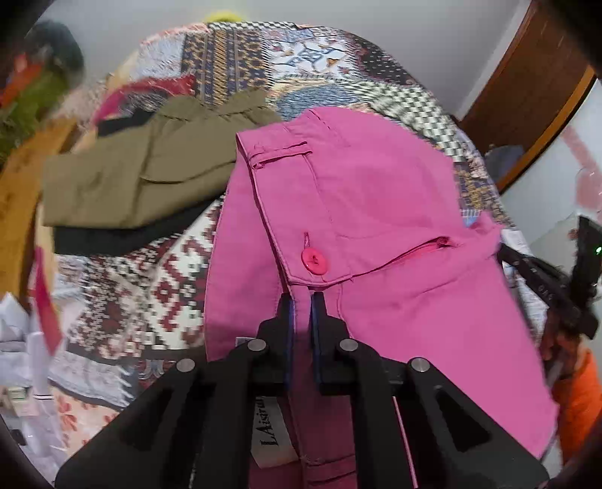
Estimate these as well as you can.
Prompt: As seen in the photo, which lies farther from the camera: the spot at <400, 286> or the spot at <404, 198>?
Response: The spot at <404, 198>.

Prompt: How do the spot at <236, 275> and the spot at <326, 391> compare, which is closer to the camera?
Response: The spot at <326, 391>.

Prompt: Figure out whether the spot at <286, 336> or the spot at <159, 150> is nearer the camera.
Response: The spot at <286, 336>.

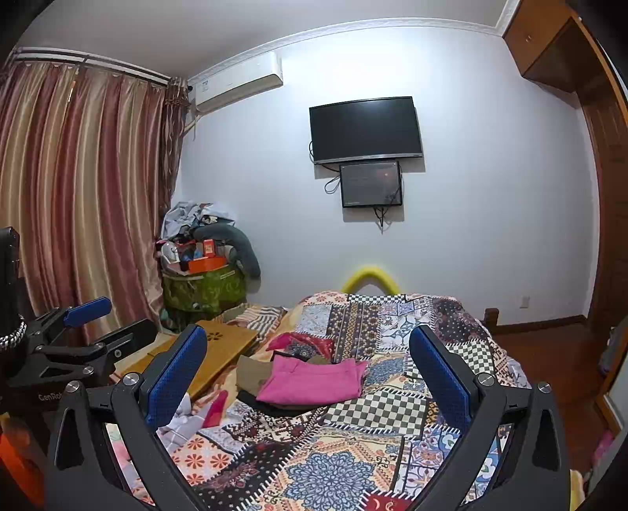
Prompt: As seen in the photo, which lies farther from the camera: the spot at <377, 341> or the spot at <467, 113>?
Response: The spot at <467, 113>.

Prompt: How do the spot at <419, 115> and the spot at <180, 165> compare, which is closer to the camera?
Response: The spot at <419, 115>.

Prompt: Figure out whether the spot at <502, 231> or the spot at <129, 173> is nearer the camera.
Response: The spot at <502, 231>.

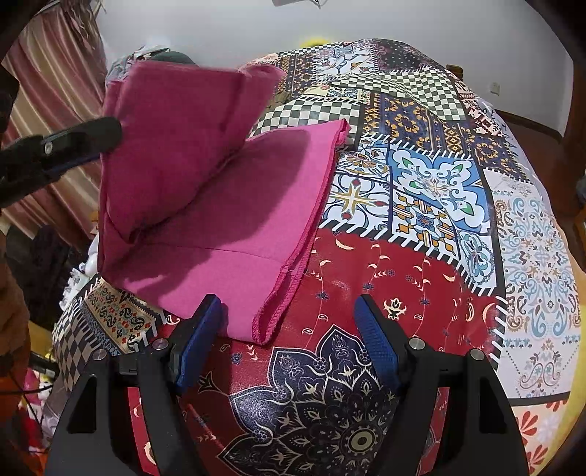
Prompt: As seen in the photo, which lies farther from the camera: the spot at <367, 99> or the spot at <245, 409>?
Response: The spot at <367, 99>.

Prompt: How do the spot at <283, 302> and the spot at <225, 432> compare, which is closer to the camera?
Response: The spot at <225, 432>.

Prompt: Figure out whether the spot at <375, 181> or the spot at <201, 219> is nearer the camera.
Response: The spot at <201, 219>.

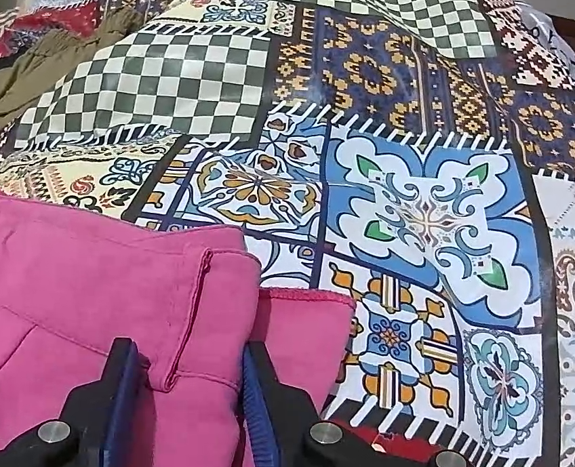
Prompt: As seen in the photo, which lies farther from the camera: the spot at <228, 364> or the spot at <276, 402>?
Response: The spot at <228, 364>.

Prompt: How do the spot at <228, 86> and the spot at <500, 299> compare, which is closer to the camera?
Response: The spot at <500, 299>.

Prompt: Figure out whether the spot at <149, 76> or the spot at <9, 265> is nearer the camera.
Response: The spot at <9, 265>.

